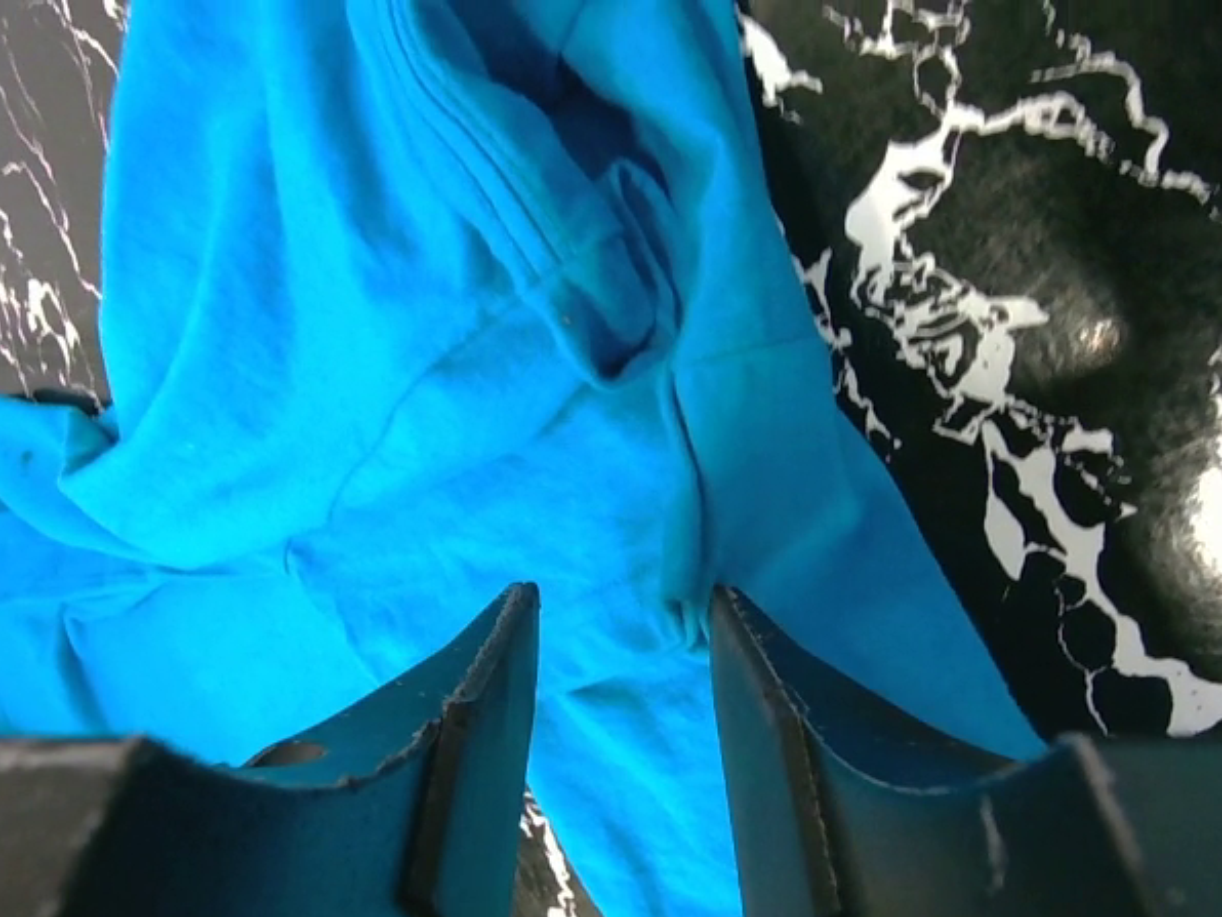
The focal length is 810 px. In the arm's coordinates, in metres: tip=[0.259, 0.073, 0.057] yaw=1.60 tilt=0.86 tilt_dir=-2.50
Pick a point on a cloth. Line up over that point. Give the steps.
Cloth: at (456, 329)
Spot straight below the gripper: (670, 581)
Offset right in the image: about -0.049 m
Offset up in the image: about 0.050 m
Image right, in the arm's axes = (cos(yaw), sin(yaw)) = (cos(1.60), sin(1.60)) = (-0.029, 1.000)
Image up, in the arm's axes = (-sin(yaw), cos(yaw)) = (-1.000, -0.029)
Move = offset right * image right + offset up * image up = -0.049 * (-0.029, 1.000) + 0.050 * (-1.000, -0.029) = (-0.049, -0.050) m
Goal = tip + move = (0.259, 0.073) + (-0.049, -0.050) = (0.210, 0.023) m
Length of the move = sqrt((-0.049)^2 + (-0.050)^2) = 0.070 m
Lined up before moving (within 0.02 m)? 0.070 >= 0.02, so no
